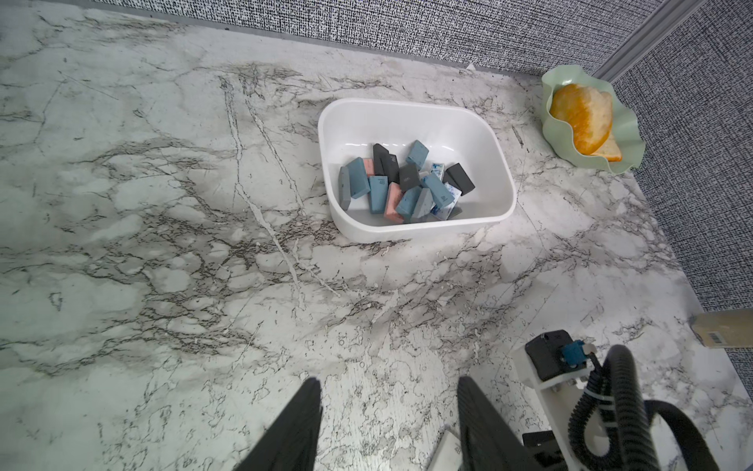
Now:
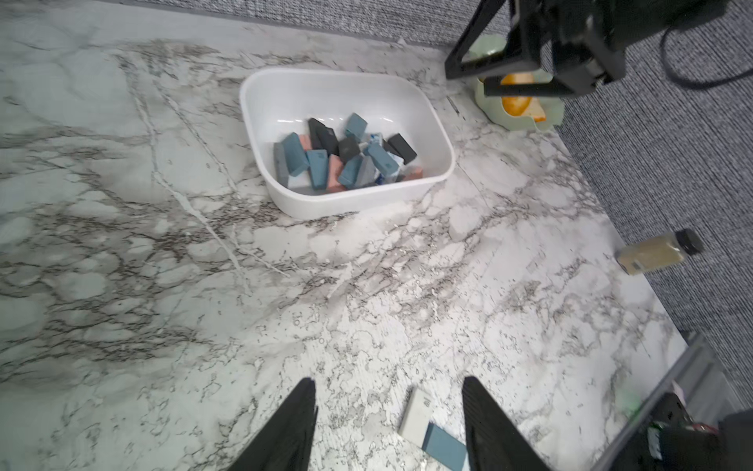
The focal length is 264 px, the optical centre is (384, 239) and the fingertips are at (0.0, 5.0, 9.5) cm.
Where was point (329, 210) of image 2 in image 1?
[383, 238]
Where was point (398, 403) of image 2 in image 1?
[428, 442]
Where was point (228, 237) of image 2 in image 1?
[291, 251]
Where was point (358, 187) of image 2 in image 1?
[415, 219]
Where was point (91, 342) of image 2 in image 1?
[172, 331]
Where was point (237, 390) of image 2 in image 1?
[282, 399]
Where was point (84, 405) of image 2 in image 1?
[161, 387]
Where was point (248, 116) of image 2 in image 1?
[323, 141]
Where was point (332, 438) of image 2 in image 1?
[361, 464]
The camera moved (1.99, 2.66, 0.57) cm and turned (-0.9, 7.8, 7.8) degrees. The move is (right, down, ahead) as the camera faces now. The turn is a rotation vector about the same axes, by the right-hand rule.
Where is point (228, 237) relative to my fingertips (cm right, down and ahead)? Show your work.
In image 1: (291, 251)
Lens distortion: small
Corrected for the turn = (291, 251) rotated by (0.9, -7.8, -7.8) degrees = (251, 263)
Parallax in y = 263 − 237 = 26 px
Pixels from centre = 263 − 239 = 24 px
Depth = (focal length × move down − pixels from centre × move ahead) ÷ parallax = (264 × 2.66 − 24 × 0.57) ÷ 26 = (702.24 − 13.68) ÷ 26 = 688.56 ÷ 26 = 26.5 cm
Right of the camera = (x − centre x) × depth ÷ focal length = (228 − 384) × 26.5 ÷ 264 = -15.7 cm
Down from the camera = (y − centre y) × depth ÷ focal length = (237 − 239) × 26.5 ÷ 264 = -0.2 cm
Offset = (right, down, depth) − fingertips = (-15.7, -0.2, 26.5) − (0.0, 5.0, 9.5) = (-15.7, -5.2, 17.0) cm
Between the fingers? no
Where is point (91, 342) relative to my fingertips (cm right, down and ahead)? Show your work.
In image 1: (172, 331)
Lens distortion: small
Corrected for the turn = (172, 331) rotated by (0.9, -7.8, -7.8) degrees = (124, 372)
Parallax in x = 124 − 91 = 33 px
Pixels from centre = 124 − 384 = -260 px
Depth = (focal length × move right − pixels from centre × move ahead) ÷ parallax = (264 × 1.99 − (-260) × 0.57) ÷ 33 = (525.36 − (-148.2)) ÷ 33 = 673.56 ÷ 33 = 20.4 cm
Right of the camera ≈ -22.8 cm
Down from the camera ≈ 7.4 cm
Offset = (right, down, depth) − fingertips = (-22.8, 7.4, 20.4) − (0.0, 5.0, 9.5) = (-22.8, 2.4, 10.9) cm
Between the fingers? no
